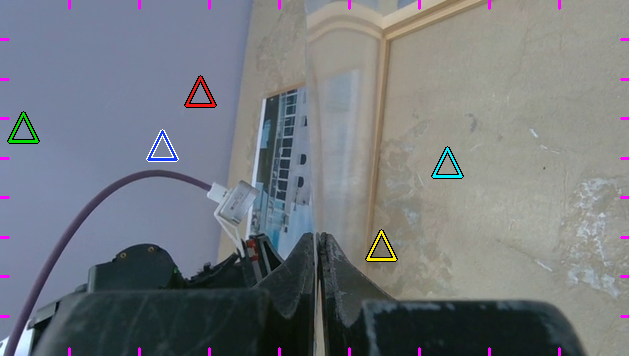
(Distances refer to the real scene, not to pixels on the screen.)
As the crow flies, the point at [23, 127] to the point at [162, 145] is 236mm.
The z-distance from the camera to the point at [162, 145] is 774mm.
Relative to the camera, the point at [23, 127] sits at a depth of 650mm.
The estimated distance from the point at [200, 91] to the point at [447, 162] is 637mm.
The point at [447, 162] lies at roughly 328mm from the camera.
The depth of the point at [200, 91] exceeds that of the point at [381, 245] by 416mm.
